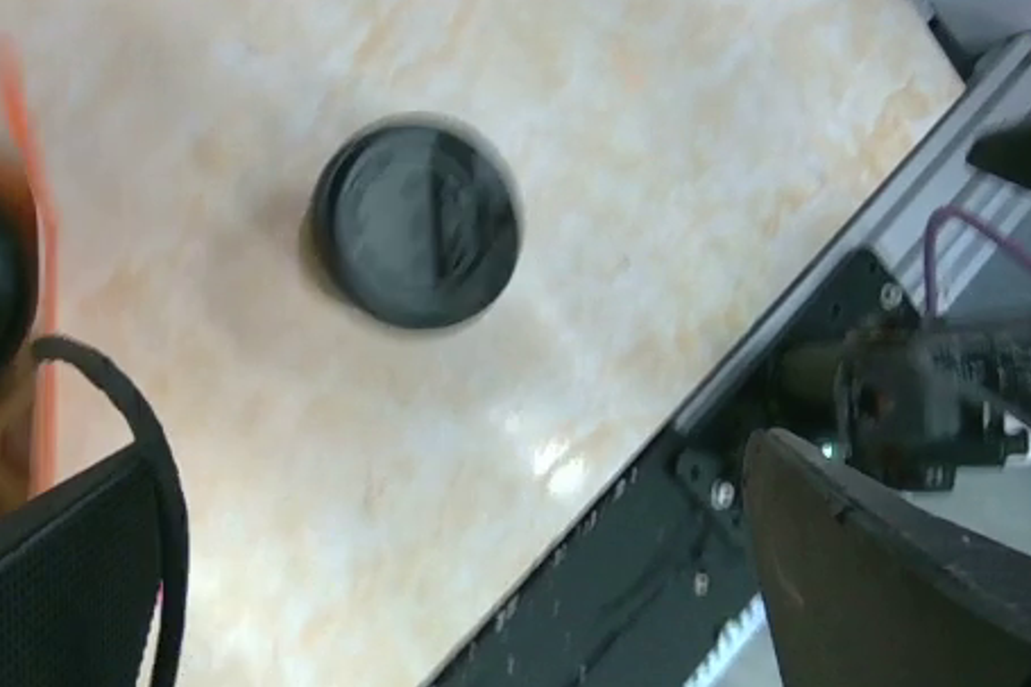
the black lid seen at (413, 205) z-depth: 40 cm
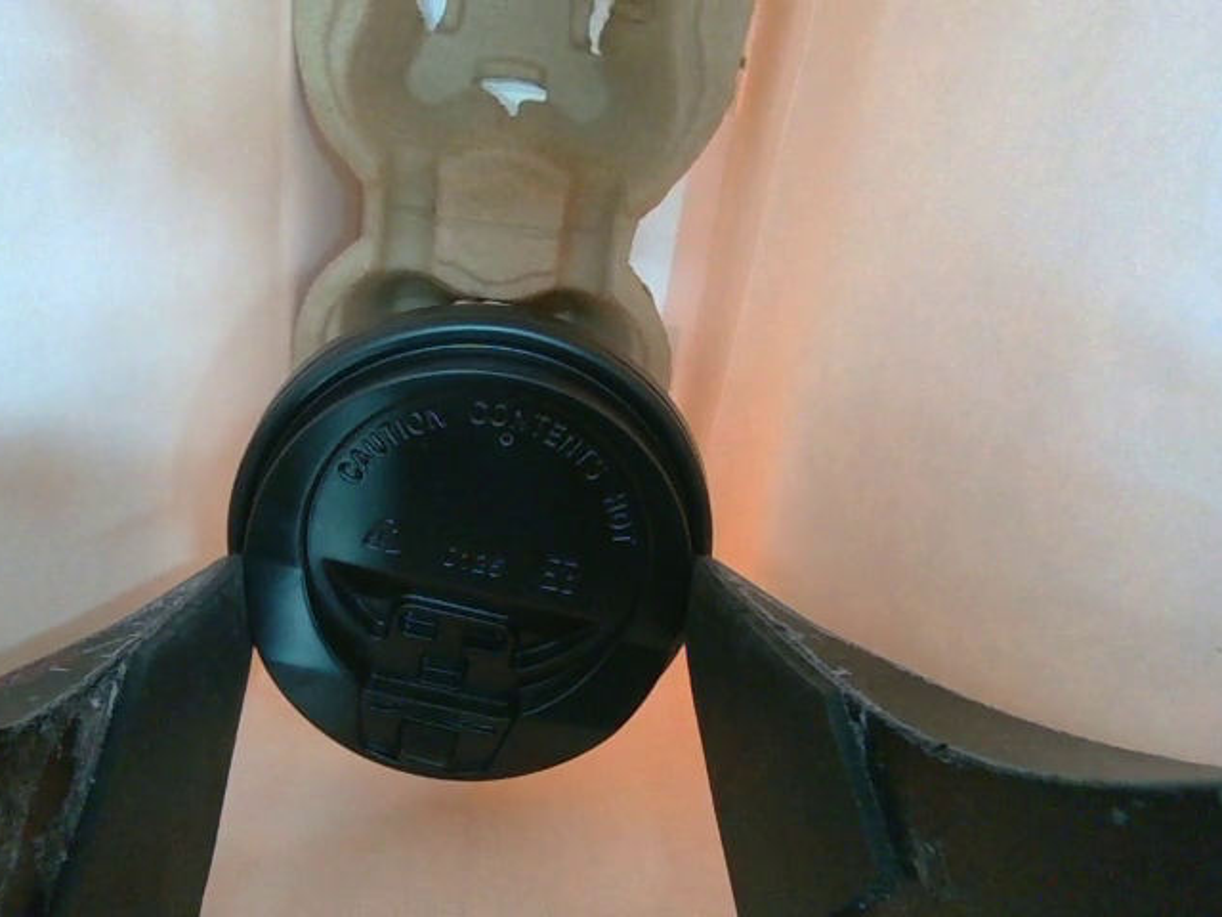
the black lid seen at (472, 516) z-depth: 14 cm
